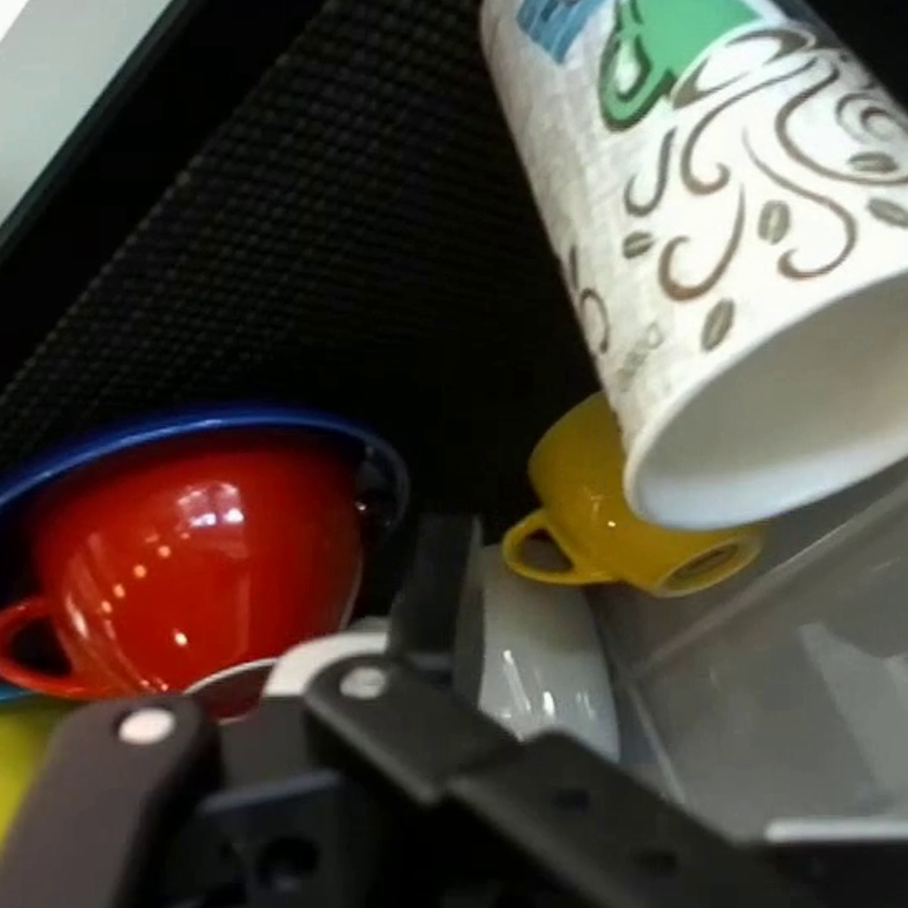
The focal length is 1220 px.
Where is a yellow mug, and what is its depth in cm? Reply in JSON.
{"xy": [618, 548], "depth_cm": 43.4}
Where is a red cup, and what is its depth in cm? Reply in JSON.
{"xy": [198, 540], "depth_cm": 32.5}
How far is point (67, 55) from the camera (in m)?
0.251
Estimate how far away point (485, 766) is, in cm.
9.6
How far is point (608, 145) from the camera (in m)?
0.215
